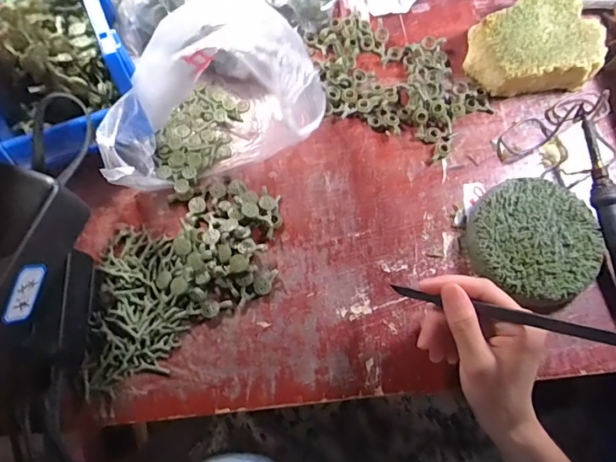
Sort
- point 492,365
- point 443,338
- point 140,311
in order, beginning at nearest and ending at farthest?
point 492,365 < point 443,338 < point 140,311

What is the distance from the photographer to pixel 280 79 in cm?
29.3

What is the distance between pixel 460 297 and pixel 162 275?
0.23 metres

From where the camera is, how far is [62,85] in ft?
1.16

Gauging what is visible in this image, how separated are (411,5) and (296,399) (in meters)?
0.39

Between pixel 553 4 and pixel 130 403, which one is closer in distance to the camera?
pixel 130 403

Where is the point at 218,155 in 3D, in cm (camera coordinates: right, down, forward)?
(-7.9, -6.7, 39.8)

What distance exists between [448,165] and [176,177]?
0.786ft

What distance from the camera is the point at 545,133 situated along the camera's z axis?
399 mm

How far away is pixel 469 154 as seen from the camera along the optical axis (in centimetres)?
39.5

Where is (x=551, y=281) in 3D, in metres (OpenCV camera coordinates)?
(0.191, 0.040, 0.335)

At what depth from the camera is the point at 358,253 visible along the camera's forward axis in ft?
1.21

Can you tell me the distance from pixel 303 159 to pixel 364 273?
0.12 metres

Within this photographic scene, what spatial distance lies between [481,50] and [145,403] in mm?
411

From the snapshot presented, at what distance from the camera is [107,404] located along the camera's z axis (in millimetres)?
334

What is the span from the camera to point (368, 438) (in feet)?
1.64

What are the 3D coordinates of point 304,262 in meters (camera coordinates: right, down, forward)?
(-0.003, 0.026, 0.366)

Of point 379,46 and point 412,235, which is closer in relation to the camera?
point 412,235

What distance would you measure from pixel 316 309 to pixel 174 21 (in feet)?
0.84

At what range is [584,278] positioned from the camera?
1.098 feet

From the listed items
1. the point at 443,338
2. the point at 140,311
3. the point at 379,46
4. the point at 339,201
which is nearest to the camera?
the point at 443,338

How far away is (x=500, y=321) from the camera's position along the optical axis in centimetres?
28.4

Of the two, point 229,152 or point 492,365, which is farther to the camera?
point 229,152
